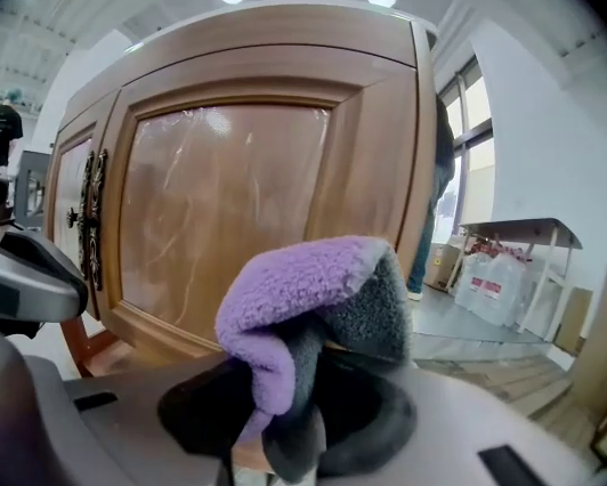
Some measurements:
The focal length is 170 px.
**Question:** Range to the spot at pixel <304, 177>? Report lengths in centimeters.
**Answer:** 9.8cm.

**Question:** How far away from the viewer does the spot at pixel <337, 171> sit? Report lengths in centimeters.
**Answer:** 9.3cm.

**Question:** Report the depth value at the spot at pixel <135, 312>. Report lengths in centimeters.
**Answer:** 11.2cm.

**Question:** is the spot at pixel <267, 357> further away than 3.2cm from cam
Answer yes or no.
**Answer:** Yes.

